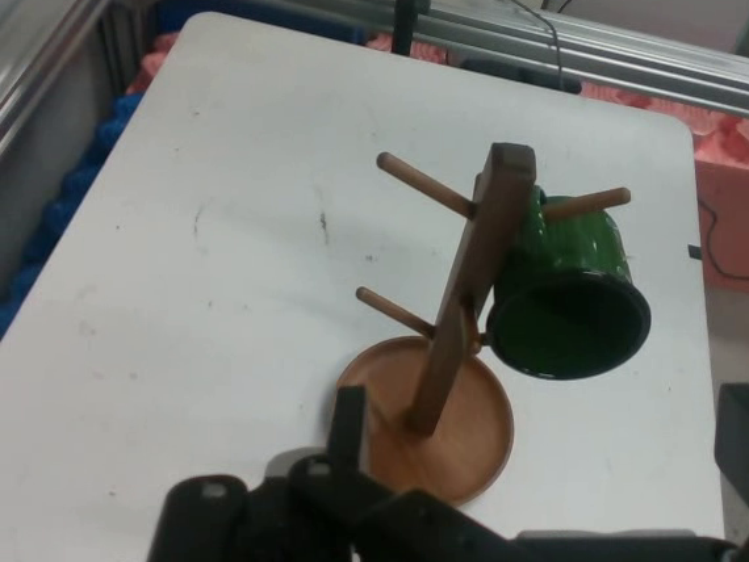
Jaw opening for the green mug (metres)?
0.087
